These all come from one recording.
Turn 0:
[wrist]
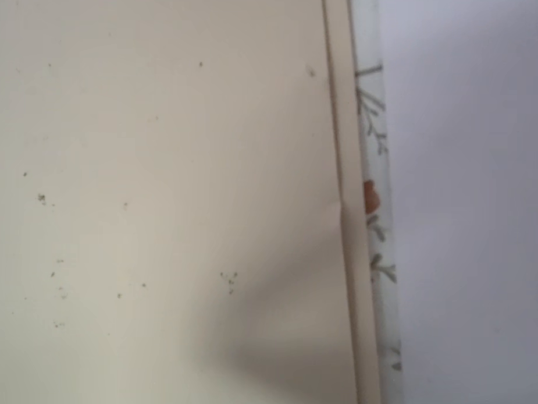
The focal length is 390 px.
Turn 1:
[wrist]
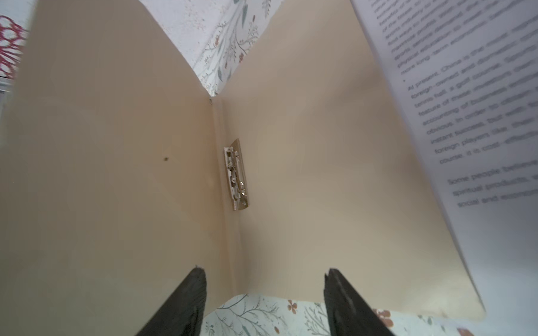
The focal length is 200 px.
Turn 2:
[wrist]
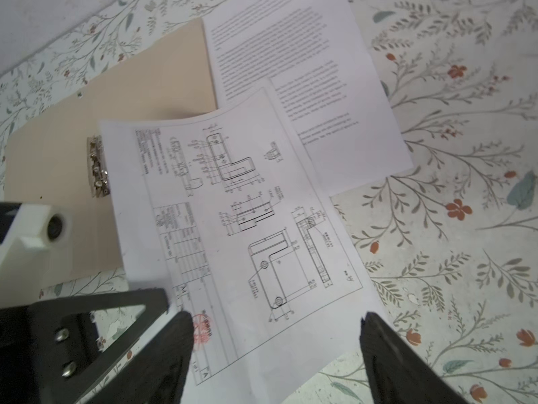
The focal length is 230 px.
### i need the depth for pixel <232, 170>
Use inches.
11.2 inches

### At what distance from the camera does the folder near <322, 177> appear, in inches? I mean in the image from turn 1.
7.6 inches

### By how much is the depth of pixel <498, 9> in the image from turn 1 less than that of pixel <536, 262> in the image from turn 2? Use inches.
2.6 inches

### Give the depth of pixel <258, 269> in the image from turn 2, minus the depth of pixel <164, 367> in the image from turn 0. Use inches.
3.6 inches

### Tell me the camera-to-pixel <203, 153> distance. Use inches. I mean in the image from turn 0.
4.7 inches

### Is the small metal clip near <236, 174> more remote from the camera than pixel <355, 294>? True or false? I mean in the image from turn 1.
True

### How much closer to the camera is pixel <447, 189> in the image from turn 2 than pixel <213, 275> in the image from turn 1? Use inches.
1.6 inches

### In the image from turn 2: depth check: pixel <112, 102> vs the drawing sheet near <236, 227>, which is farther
Pixel <112, 102>

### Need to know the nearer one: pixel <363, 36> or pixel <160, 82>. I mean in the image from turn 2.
Pixel <363, 36>

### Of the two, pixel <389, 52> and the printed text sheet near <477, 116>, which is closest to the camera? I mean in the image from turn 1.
The printed text sheet near <477, 116>

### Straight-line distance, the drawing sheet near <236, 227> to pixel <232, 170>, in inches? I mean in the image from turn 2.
3.3 inches

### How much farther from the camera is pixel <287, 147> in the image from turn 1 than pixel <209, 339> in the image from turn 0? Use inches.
4.4 inches

